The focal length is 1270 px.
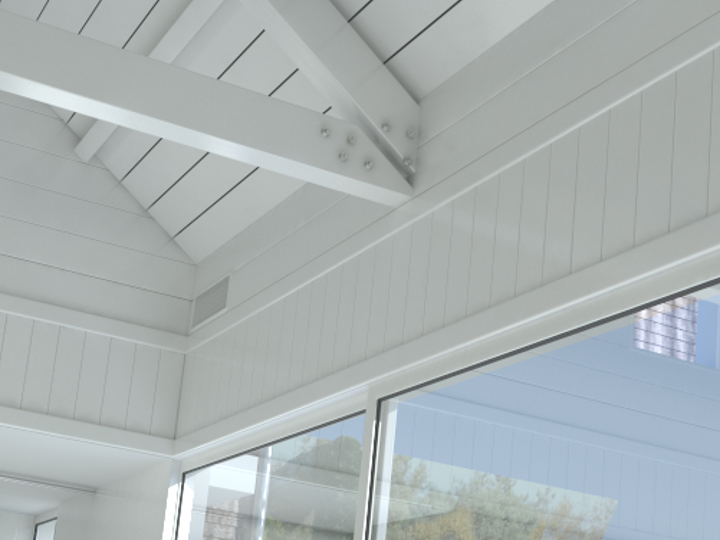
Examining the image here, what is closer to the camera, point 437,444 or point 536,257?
point 536,257

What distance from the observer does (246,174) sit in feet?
19.5

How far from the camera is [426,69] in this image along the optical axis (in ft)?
15.7

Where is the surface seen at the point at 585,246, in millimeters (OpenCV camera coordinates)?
(644, -61, 3723)

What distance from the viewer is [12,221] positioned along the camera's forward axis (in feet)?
20.9

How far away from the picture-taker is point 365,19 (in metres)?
4.80

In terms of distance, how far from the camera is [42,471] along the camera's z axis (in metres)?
7.21

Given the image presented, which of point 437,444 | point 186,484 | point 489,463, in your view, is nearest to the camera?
point 489,463

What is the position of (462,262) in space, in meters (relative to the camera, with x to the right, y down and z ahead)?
(0.34, -0.02, 4.33)

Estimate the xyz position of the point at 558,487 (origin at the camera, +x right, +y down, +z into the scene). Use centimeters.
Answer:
(56, 62, 358)

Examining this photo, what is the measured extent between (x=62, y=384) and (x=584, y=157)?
336 cm

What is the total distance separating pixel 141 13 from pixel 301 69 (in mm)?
1156

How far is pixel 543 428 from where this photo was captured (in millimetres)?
3716

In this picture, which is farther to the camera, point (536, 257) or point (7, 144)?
point (7, 144)

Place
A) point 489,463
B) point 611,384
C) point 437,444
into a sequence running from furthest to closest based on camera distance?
point 437,444, point 489,463, point 611,384

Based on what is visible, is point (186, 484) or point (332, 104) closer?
point (332, 104)

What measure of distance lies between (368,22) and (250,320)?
1677 millimetres

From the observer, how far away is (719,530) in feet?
9.82

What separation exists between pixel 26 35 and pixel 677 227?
216 cm

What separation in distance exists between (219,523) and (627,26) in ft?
10.2

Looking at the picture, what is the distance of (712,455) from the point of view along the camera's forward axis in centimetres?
308

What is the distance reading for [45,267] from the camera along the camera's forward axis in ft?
21.0

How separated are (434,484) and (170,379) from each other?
8.88ft
